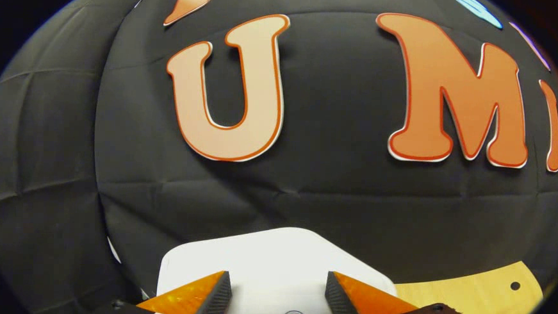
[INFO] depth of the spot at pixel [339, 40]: 28.9 cm
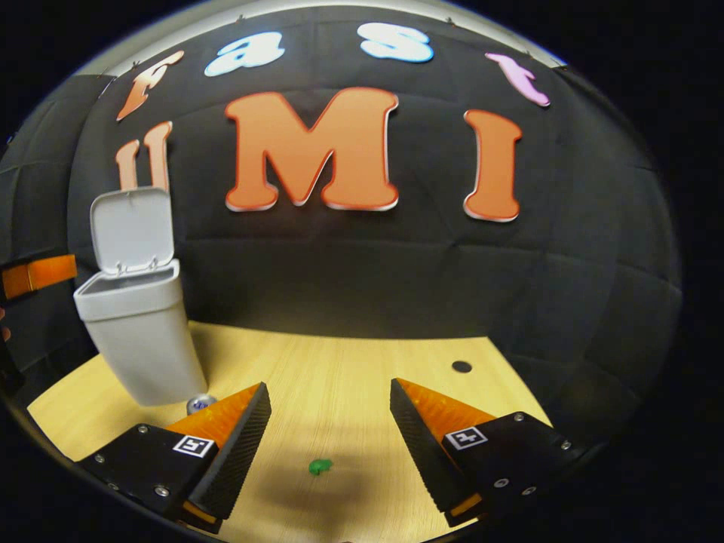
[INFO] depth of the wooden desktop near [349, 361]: 57.7 cm
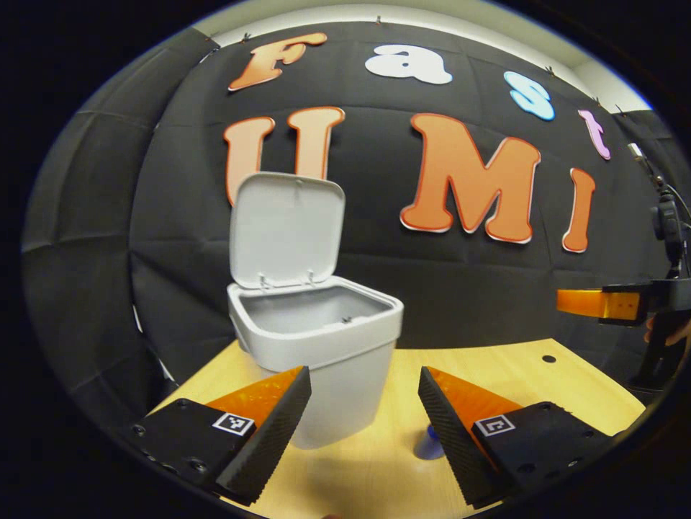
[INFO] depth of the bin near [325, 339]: 22.1 cm
